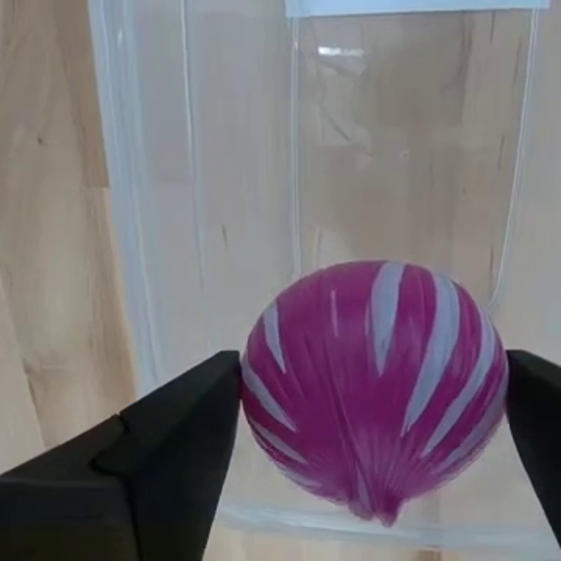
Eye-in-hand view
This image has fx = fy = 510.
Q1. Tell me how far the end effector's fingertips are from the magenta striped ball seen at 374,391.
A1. 0.9 inches

